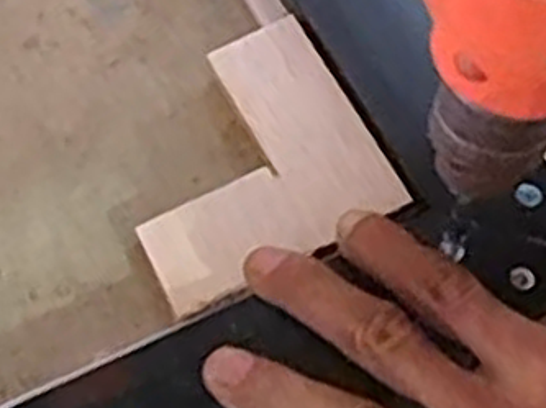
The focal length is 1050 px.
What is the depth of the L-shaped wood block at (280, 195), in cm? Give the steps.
Edges: (134, 230), (359, 115)
Actual span ≈ 9.1 cm
Apparent span = √((359 − 134)² + (230 − 115)²) = 253 px
Distance from the camera = focal length × actual span / apparent span = 1050 × 9.1 / 253 = 37.8 cm
